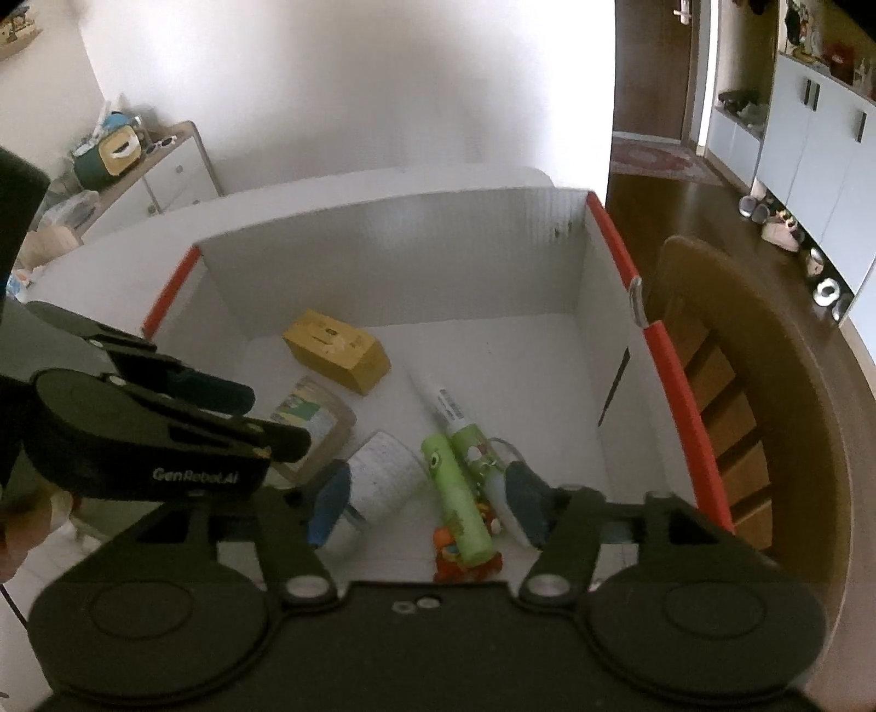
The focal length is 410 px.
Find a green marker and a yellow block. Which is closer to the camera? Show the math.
Green marker: at (464, 520), depth ~ 18.6 cm
Yellow block: at (342, 352), depth ~ 26.2 cm
Depths: 18.6 < 26.2
Closer to the camera: green marker
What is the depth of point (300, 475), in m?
0.210
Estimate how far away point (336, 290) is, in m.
0.286
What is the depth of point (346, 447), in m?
0.252
